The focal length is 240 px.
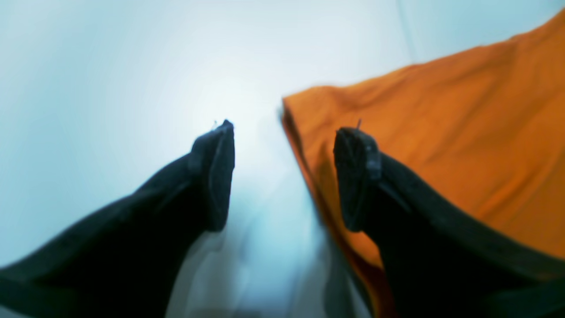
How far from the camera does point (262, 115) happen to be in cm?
13.5

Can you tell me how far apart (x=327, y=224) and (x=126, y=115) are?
0.399 ft

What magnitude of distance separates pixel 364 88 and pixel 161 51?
117 mm

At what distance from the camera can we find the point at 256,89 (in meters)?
0.13

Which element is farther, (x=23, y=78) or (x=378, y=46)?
(x=378, y=46)

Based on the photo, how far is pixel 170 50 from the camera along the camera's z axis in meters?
0.12

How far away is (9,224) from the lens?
107 mm

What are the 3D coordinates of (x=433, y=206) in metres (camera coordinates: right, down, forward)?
(0.038, 0.012, 0.062)

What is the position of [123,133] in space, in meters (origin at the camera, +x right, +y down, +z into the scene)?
(-0.081, -0.014, 0.118)

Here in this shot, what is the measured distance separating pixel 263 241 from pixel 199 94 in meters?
0.09

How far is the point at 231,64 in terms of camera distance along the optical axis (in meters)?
0.13

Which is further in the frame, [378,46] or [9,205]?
[378,46]

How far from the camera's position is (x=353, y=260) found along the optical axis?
0.462ft

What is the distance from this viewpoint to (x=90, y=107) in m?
0.12

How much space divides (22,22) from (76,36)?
0.078 feet

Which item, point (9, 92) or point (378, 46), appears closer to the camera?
point (9, 92)

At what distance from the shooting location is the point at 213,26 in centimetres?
13.0
